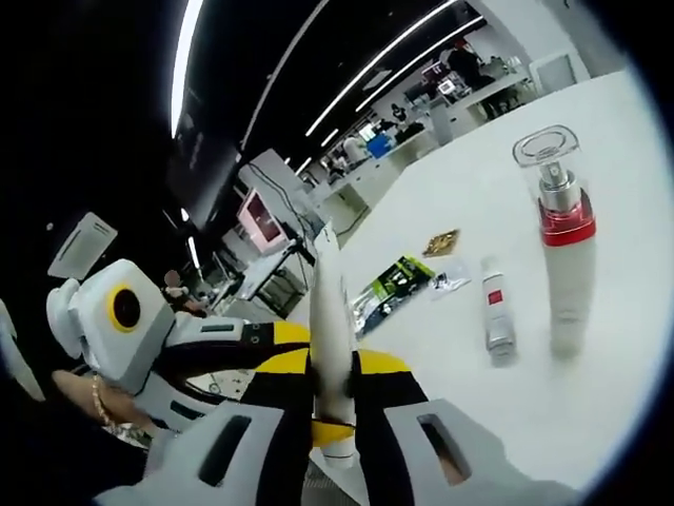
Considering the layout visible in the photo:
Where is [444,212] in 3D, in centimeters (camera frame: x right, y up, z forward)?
(24.6, 9.0, 44.5)

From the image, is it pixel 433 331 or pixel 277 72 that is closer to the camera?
pixel 433 331

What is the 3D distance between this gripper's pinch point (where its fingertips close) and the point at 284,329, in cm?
4.6

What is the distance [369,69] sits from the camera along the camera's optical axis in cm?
369.0

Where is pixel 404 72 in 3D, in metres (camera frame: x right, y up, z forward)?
(1.796, 4.570, 4.029)

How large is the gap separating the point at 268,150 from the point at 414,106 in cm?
380.4

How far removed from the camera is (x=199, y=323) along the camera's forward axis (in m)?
0.139

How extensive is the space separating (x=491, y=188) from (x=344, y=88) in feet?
17.511

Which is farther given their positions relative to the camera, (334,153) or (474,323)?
(334,153)

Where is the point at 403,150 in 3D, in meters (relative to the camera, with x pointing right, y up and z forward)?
(0.886, 1.302, 2.510)

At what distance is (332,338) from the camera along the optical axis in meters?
0.090

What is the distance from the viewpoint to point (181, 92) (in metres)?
1.236

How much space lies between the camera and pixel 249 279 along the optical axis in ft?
2.842

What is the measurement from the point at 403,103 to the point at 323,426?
6187 millimetres

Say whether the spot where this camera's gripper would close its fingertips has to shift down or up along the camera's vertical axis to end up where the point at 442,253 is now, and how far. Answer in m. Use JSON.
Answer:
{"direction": "up", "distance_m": 0.055}

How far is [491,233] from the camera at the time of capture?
0.282 metres

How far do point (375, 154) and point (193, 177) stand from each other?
2.431 m

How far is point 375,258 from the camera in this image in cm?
52.5

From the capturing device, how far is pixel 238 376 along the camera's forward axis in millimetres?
719

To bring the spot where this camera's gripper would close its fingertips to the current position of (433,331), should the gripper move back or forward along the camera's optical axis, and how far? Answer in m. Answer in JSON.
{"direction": "forward", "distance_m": 0.114}

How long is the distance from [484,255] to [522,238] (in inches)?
2.53

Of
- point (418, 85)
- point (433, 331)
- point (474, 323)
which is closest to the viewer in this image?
point (474, 323)

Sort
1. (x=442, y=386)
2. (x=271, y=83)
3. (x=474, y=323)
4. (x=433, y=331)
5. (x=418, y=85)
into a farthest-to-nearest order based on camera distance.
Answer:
1. (x=418, y=85)
2. (x=271, y=83)
3. (x=433, y=331)
4. (x=474, y=323)
5. (x=442, y=386)

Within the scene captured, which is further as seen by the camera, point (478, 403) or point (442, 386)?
point (442, 386)

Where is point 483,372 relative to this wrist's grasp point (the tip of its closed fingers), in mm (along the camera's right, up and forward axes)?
(129, -56, 23)

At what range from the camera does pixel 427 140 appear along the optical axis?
2.249 meters

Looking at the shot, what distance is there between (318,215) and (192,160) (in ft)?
10.954
